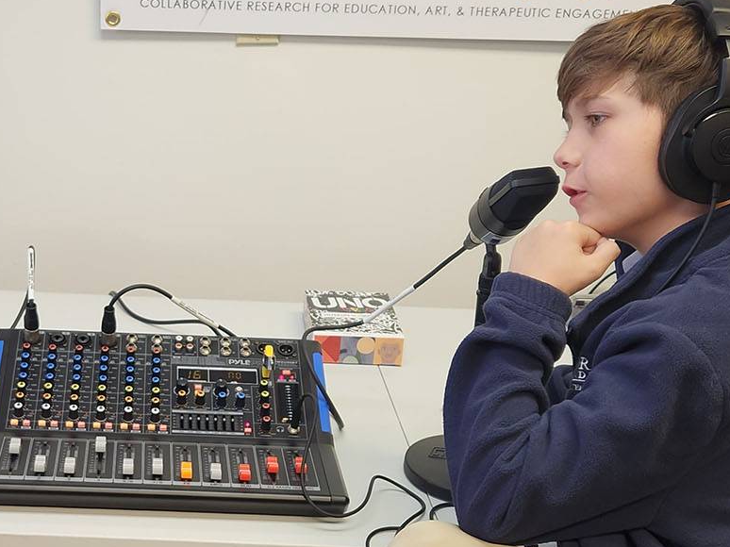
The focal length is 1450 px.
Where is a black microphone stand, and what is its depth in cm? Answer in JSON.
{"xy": [435, 445], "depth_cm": 162.0}
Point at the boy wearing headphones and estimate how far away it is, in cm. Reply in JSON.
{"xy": [644, 528], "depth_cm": 129.8}
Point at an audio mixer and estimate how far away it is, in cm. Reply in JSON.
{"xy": [156, 422], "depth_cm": 156.6}
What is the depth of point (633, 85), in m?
1.352
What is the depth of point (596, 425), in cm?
122.2
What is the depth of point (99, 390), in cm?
160.4
